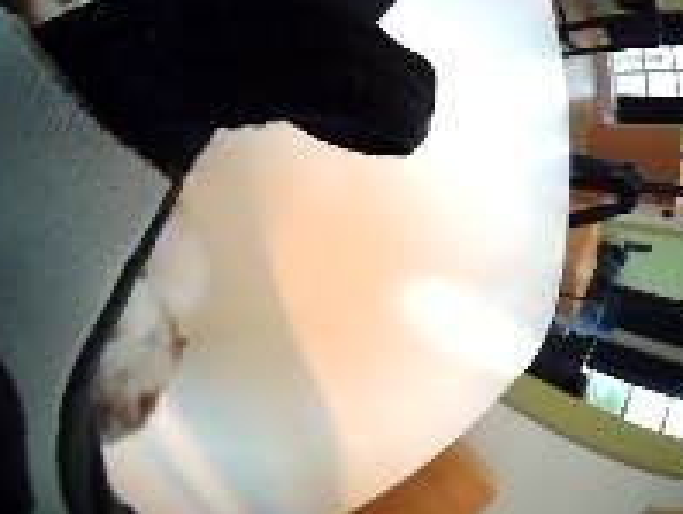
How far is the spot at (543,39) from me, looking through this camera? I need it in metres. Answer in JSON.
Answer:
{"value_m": 0.157}
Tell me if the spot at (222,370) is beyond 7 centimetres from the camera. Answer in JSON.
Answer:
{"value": true}
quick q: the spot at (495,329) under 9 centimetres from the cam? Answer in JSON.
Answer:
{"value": false}
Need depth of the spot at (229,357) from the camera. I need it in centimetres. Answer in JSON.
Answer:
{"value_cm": 11.0}
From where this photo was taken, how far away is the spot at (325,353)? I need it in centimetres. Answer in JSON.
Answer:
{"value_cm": 13.3}
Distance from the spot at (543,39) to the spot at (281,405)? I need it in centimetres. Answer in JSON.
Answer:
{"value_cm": 38.0}
